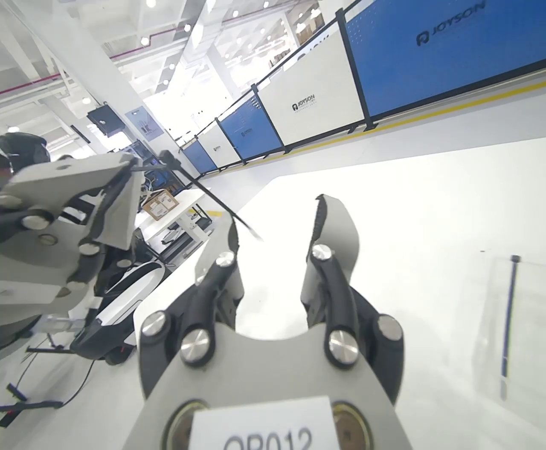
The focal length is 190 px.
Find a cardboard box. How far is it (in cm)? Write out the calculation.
Location: (162, 202)
Opposite edges: (149, 214), (170, 194)
Size in the image = √((170 - 149)² + (214 - 194)²) = 29 px
Real size ≈ 24.4 cm
Depth = focal length · real size / size in the image = 190 · 24.4 / 29 = 159.9 cm
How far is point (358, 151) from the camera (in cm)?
195.4
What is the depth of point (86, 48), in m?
4.187
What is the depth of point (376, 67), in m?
1.842
